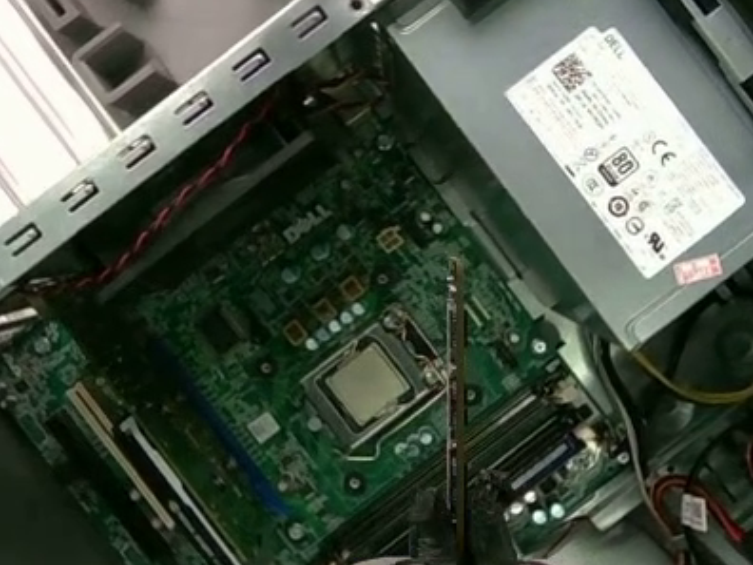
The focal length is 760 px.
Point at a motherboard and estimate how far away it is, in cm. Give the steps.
Location: (234, 408)
Endpoints: (104, 532), (511, 294)
Size in the image = √((511 - 104)² + (532 - 294)²) = 471 px
Physical size ≈ 24.1 cm
Distance from the camera = focal length · physical size / size in the image = 760 · 24.1 / 471 = 38.9 cm
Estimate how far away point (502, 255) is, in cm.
39.0
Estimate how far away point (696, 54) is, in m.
0.247
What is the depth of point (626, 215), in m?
0.247
